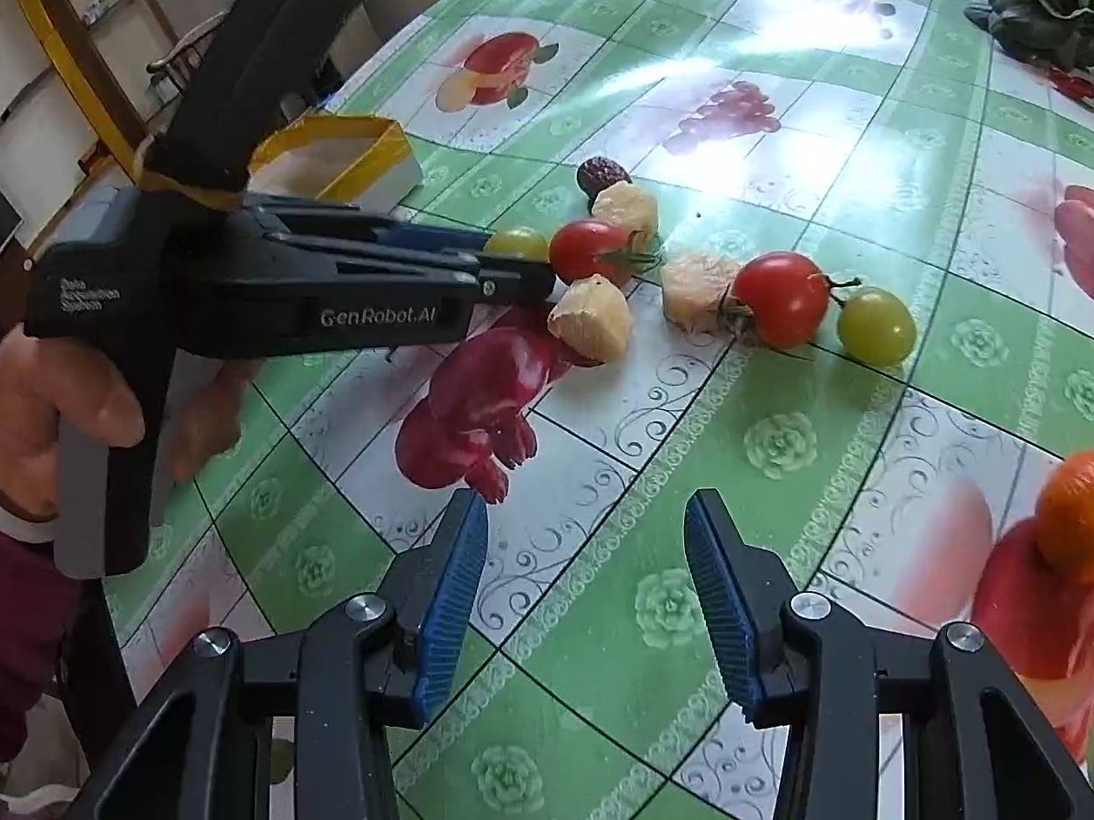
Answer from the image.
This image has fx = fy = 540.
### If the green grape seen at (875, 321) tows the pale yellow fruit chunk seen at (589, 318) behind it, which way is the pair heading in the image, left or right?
right

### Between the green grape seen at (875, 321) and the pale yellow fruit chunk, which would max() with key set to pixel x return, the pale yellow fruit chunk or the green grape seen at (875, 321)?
the green grape

